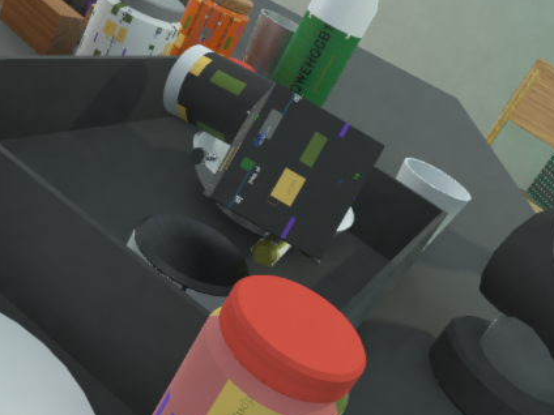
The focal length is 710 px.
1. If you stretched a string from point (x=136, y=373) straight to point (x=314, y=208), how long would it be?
12.9 centimeters.
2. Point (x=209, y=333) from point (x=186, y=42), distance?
65.3 centimeters.
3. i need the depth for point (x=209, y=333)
27.5 centimeters.
